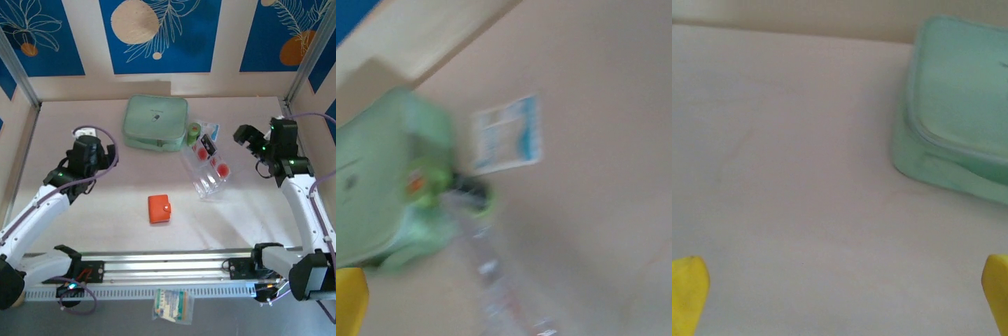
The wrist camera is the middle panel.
Left/right offset of the blue-and-white packet near (x=506, y=134) with respect to the end effector?
Answer: 1.6 cm left
Forward gap along the tool axis between gripper tips and the blue-and-white packet near (x=506, y=134)?
Answer: 31.3 cm
